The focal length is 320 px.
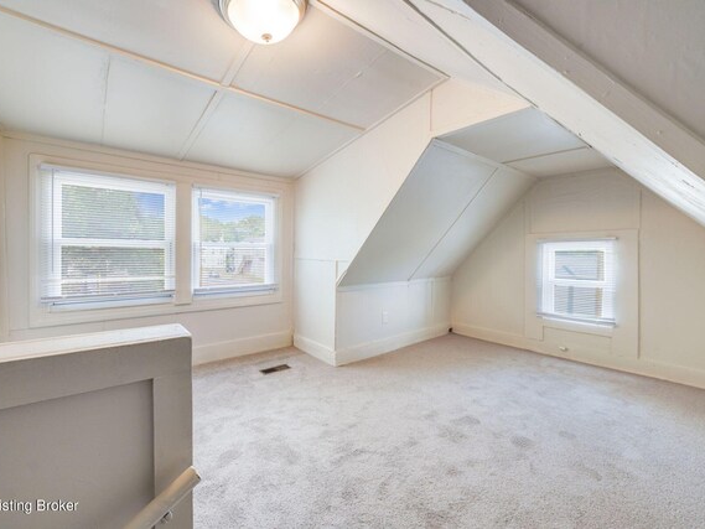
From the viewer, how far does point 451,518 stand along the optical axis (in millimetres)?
1427

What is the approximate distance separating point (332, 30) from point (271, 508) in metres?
2.35

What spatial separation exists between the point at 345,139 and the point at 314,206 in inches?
33.1

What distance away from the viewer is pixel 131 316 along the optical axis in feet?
9.12

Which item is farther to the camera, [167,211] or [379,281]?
[379,281]

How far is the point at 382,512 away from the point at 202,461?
3.31ft

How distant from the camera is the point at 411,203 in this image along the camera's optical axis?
281cm

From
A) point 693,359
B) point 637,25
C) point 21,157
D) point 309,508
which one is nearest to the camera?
point 637,25

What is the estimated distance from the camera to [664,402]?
8.40 ft

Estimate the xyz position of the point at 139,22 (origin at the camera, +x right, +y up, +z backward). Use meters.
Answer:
(-1.02, 1.16, -1.48)

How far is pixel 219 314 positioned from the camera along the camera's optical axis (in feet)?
10.8

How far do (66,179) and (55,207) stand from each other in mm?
246

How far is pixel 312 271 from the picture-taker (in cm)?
351

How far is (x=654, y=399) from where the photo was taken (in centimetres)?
260

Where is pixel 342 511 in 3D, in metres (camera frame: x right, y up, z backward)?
(-0.05, -1.12, -1.44)

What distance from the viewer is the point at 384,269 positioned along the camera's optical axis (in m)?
3.42

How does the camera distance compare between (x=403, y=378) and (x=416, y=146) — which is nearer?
(x=416, y=146)

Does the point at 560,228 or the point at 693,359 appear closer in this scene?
the point at 693,359

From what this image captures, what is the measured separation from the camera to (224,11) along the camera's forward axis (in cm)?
145

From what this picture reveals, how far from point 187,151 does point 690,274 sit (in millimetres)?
4561

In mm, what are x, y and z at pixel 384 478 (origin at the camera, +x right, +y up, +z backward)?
(161, -1104, -1647)

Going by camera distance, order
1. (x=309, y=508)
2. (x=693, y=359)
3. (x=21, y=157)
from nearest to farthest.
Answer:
(x=309, y=508) → (x=21, y=157) → (x=693, y=359)

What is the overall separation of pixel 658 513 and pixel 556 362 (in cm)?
210
